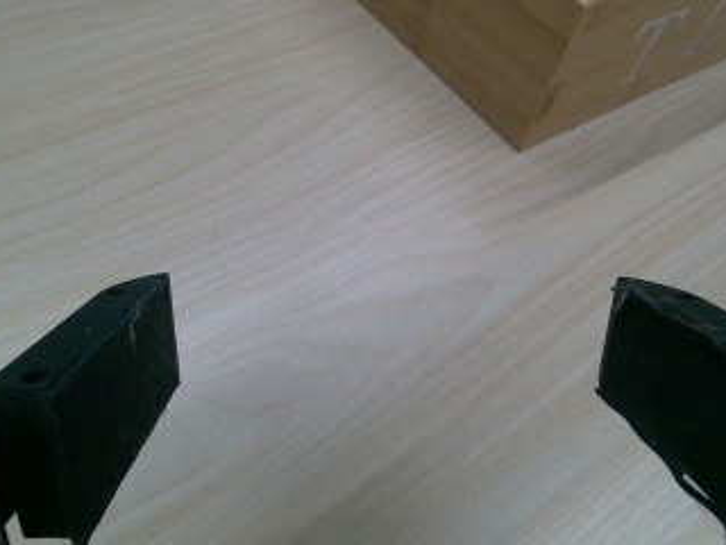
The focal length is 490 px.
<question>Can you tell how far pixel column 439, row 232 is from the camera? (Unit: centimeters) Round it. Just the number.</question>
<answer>21</answer>
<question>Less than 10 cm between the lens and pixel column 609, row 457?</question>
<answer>No</answer>
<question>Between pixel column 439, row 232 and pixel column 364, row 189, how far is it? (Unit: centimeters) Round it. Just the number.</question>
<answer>4</answer>
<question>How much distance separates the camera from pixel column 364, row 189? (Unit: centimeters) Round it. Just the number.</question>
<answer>22</answer>
